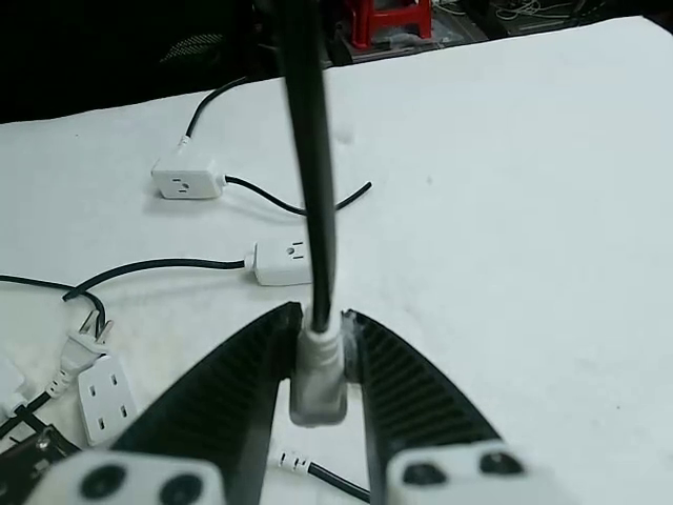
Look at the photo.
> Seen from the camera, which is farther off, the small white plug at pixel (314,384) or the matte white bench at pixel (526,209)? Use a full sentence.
Between the small white plug at pixel (314,384) and the matte white bench at pixel (526,209), the object deeper in the scene is the matte white bench.
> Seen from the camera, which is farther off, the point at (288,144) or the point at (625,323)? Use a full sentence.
Between the point at (288,144) and the point at (625,323), the object deeper in the scene is the point at (288,144).
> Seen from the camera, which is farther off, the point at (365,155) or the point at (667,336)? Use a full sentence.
Between the point at (365,155) and the point at (667,336), the object deeper in the scene is the point at (365,155).
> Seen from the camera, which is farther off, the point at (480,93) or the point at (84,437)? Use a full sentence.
Between the point at (480,93) and the point at (84,437), the object deeper in the scene is the point at (480,93).
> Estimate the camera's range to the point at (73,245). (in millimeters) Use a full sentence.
The estimated depth of the point at (73,245) from the camera is 362 mm.
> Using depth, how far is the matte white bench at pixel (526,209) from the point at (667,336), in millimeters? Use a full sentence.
Measured in 3D, the distance from the matte white bench at pixel (526,209) to the point at (667,336) is 120 mm.
